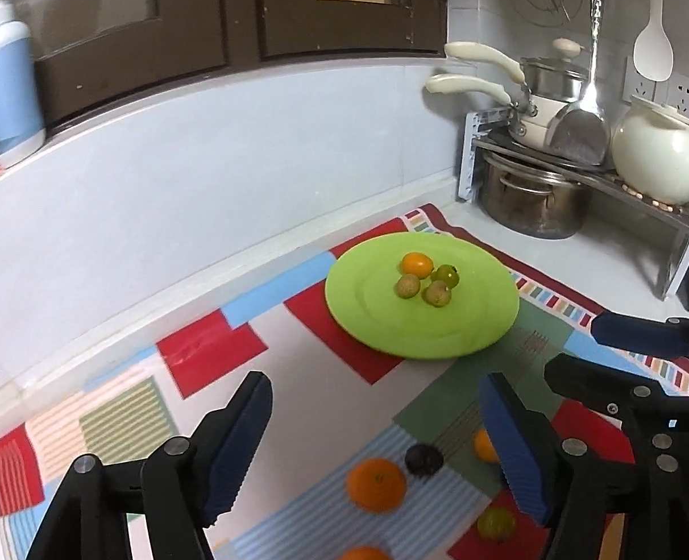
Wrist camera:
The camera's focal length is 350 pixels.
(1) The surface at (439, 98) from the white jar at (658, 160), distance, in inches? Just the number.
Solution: 13.1
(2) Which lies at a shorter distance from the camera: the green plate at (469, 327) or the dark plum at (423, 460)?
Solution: dark plum
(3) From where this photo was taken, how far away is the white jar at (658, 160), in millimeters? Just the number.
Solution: 282
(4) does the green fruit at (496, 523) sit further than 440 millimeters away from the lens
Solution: No
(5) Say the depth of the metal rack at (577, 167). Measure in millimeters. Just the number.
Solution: 390
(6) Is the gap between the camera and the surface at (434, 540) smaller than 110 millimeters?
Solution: No
